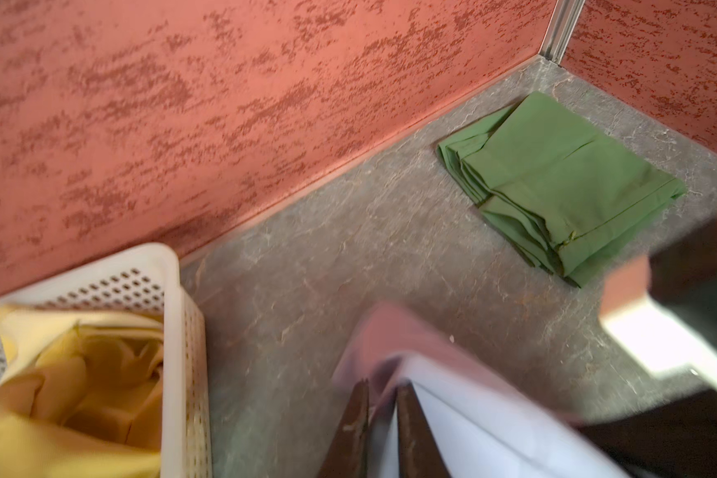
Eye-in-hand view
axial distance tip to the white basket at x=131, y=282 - 18.2 centimeters
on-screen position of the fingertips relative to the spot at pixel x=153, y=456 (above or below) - above
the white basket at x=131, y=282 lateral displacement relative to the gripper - left by 26.8 centimeters
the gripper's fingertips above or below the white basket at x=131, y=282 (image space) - below
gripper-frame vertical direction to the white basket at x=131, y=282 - down
